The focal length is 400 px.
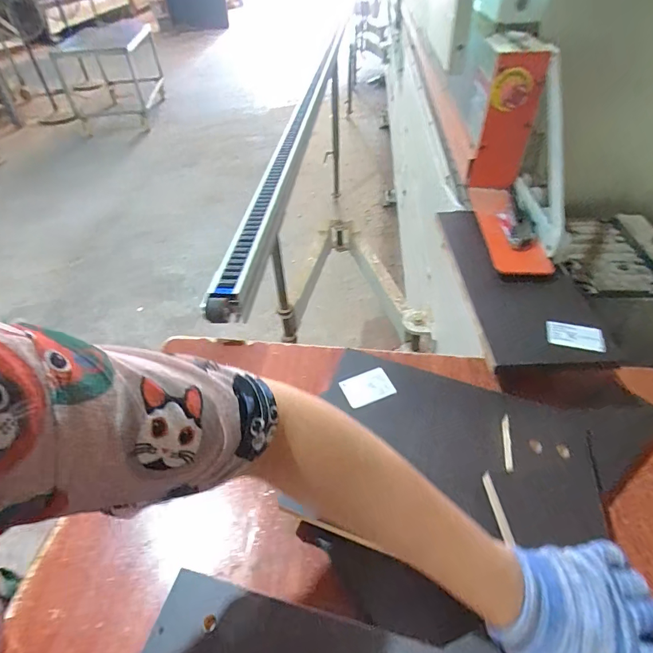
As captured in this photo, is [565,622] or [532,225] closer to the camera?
[565,622]

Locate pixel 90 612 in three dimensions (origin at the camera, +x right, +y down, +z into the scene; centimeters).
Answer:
(-22.3, 27.0, 37.8)

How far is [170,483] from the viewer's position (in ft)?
0.694

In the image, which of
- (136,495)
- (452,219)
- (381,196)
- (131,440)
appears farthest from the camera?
(381,196)

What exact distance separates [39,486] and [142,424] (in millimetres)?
44

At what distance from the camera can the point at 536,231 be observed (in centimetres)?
60.9

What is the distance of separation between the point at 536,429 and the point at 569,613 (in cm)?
18.6

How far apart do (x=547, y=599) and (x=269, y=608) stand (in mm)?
219

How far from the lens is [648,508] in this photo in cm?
42.1

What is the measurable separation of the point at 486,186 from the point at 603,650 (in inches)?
27.56

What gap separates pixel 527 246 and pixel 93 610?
2.252 feet

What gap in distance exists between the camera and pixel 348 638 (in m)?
0.319

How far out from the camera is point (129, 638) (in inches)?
14.29

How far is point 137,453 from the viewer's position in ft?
0.619

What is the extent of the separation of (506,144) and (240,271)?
51.2cm

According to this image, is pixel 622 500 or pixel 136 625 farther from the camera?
pixel 622 500

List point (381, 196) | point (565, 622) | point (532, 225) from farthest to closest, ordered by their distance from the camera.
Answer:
point (381, 196) → point (532, 225) → point (565, 622)

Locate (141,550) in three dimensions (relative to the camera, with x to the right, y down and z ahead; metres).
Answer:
(-0.189, 0.228, 0.409)

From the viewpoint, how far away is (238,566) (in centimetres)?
40.2

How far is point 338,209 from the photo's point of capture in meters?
2.652

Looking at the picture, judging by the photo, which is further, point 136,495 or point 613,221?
point 613,221

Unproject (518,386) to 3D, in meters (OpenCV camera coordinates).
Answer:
(0.257, 0.080, 0.534)

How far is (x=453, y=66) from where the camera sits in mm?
759
